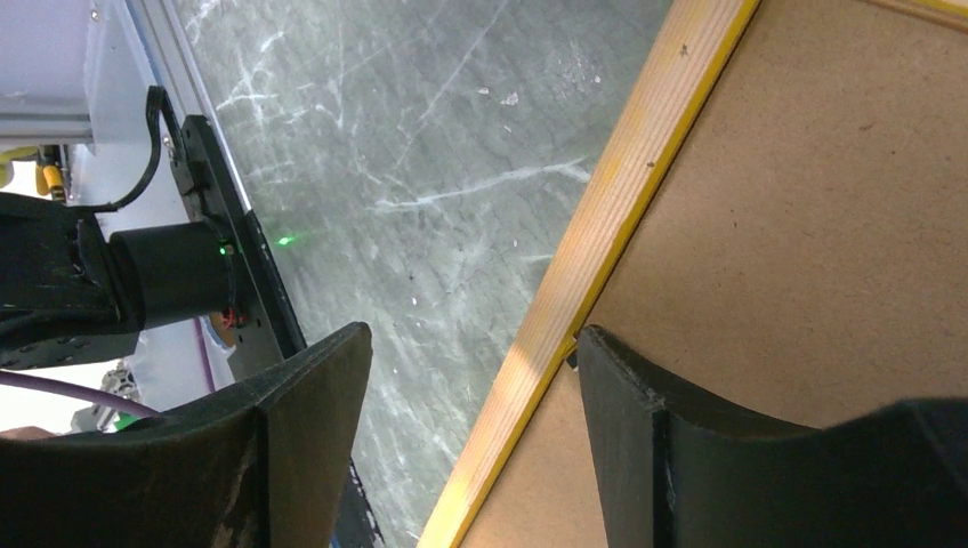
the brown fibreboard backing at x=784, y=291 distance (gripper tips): 8.3 centimetres
